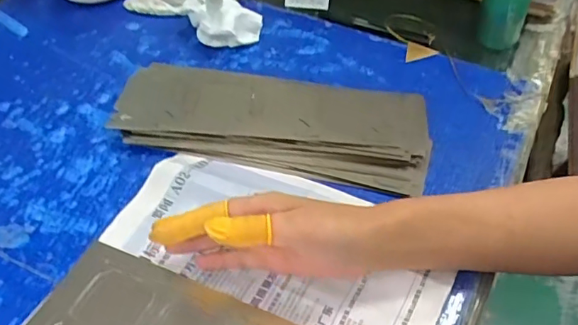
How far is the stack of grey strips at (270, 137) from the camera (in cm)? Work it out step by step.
Endpoints: (114, 109), (431, 148)
True size: about 30.3 cm
Size in pixels = sqrt((431 - 114)^2 + (148 - 109)^2) = 319 px
Focal length: about 510 px
Depth = focal length * true size / size in pixels = 510 * 30.3 / 319 = 48.4 cm
